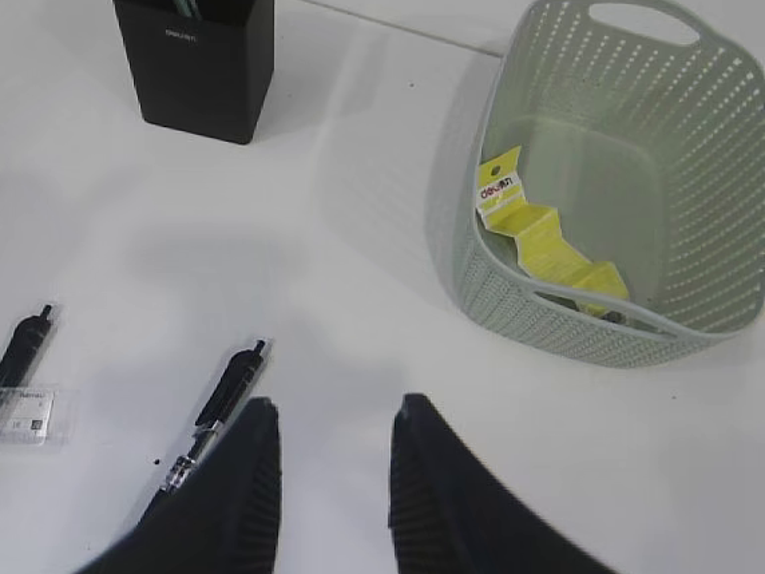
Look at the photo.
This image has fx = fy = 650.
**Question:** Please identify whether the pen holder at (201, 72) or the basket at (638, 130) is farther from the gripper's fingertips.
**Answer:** The basket.

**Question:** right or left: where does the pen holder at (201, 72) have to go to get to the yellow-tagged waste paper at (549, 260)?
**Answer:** Right.

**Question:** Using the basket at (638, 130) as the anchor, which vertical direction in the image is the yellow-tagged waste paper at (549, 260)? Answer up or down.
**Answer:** Down.

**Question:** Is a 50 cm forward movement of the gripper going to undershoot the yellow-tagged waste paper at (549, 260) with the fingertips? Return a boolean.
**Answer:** False

